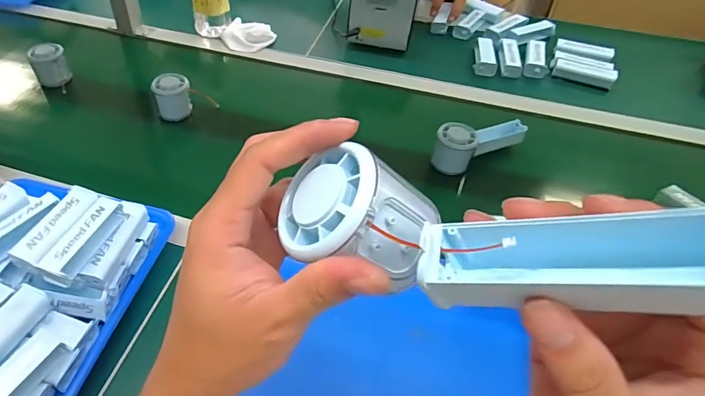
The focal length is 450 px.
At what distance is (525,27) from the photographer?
3.253 ft

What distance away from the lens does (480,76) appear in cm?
90.4

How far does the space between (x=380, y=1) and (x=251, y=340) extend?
2.582 ft

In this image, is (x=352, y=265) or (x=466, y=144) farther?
(x=466, y=144)

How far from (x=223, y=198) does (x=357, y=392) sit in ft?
1.069

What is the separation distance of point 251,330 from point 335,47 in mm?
825

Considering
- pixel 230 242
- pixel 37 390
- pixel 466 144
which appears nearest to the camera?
pixel 230 242

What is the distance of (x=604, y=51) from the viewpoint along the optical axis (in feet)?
3.003

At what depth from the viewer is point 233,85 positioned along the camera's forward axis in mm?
996

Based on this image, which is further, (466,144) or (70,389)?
(466,144)

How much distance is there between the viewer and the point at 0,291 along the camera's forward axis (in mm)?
426

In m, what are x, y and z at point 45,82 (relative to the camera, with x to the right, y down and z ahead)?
(-0.550, -0.206, 0.740)

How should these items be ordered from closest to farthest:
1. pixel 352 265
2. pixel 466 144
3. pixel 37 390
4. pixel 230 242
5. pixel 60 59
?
pixel 352 265
pixel 230 242
pixel 37 390
pixel 466 144
pixel 60 59

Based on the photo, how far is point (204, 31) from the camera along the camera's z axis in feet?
2.983

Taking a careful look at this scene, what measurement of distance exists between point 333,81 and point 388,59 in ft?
0.624

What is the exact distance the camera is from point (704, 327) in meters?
0.177

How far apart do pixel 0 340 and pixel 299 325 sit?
0.377 metres

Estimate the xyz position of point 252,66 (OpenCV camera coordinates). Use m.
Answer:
(-0.230, -0.301, 0.997)

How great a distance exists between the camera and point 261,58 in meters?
0.876

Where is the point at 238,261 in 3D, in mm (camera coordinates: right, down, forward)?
(-51, 28, 197)

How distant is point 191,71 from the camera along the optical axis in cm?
94.4

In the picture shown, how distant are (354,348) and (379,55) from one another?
655 mm
